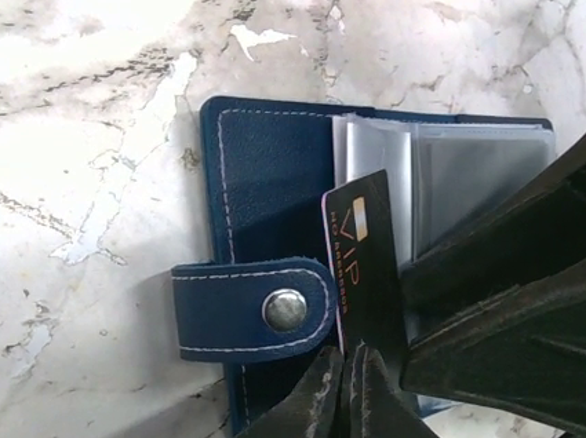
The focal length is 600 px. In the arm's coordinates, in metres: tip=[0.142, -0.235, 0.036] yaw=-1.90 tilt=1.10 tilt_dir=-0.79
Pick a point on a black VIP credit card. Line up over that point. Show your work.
Black VIP credit card: pixel (355, 205)
Spot straight below the gripper: (288, 355)
Error right in the image ≈ 0.005 m
Error up in the image ≈ 0.040 m
Image right, in the arm's axes = (cos(yaw), sin(yaw)) = (cos(-1.90), sin(-1.90)) = (-0.323, -0.946)
Image up, in the arm's axes = (-sin(yaw), cos(yaw)) = (0.946, -0.323)
Move = error right × image right + error up × image up = 0.005 × (-0.323, -0.946) + 0.040 × (0.946, -0.323) = (0.036, -0.018) m
New position = tip + move = (0.142, -0.235) + (0.036, -0.018) = (0.178, -0.253) m
Length of the move = √(0.036² + (-0.018)²) = 0.040 m
Already lined up (within 0.02 m)? 0.040 ≥ 0.02, so no
